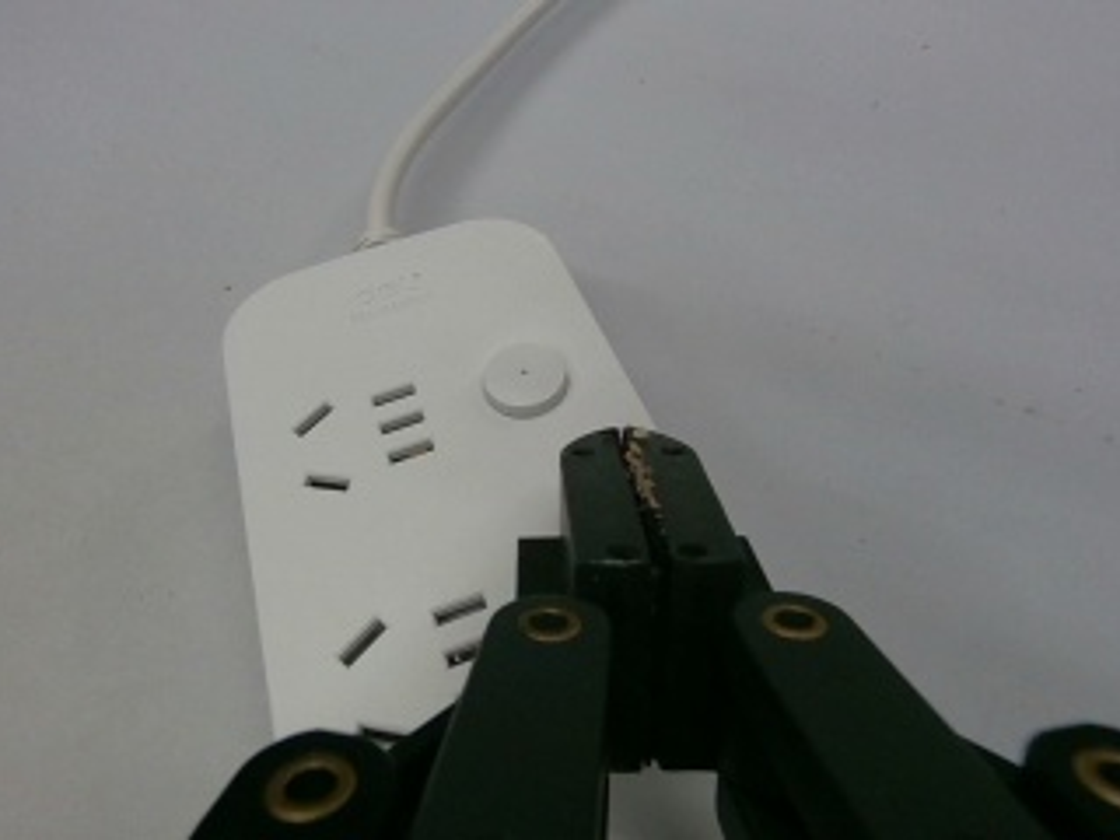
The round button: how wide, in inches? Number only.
0.6

